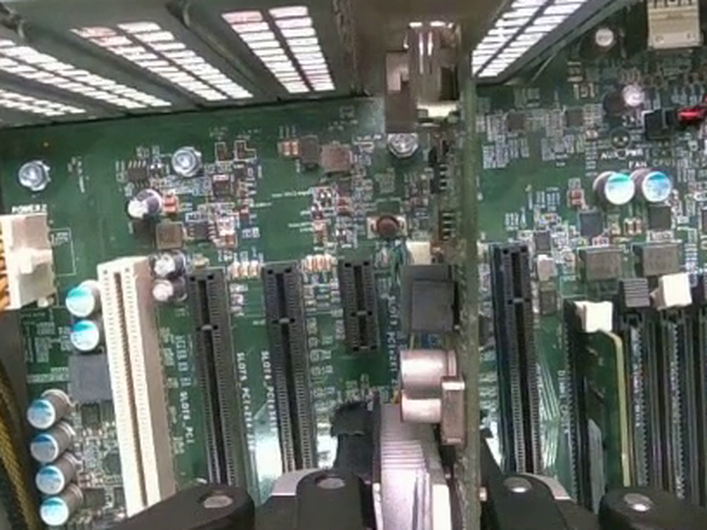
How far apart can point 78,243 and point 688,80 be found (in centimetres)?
17.2

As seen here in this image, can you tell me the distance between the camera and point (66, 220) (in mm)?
187

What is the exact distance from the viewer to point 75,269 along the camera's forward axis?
0.619 ft

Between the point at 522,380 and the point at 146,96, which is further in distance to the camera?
the point at 522,380

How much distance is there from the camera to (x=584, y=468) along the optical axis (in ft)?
0.62

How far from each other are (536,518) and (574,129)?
11.4cm

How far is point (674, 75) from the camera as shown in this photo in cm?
17.9

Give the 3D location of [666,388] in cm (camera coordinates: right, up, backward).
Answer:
(8.6, -3.4, -18.6)

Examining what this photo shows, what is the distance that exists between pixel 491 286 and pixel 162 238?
9.0cm

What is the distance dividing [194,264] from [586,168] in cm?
11.0

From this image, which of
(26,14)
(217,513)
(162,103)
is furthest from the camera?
(162,103)

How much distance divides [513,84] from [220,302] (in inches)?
3.85

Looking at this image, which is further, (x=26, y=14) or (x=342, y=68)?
(x=342, y=68)

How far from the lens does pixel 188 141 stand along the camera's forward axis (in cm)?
18.4

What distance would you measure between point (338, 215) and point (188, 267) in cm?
4.3

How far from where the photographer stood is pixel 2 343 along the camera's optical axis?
183 mm

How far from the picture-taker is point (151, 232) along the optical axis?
187mm

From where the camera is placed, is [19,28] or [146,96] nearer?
[19,28]

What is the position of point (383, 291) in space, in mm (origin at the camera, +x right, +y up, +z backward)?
(8, -7, -188)

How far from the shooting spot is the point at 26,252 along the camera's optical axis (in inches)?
6.78

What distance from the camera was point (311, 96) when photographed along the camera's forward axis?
178 mm

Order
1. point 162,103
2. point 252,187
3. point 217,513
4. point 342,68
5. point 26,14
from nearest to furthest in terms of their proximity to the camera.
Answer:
point 26,14 → point 217,513 → point 342,68 → point 162,103 → point 252,187

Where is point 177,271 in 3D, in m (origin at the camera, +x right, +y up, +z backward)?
(-0.046, -0.001, -0.181)
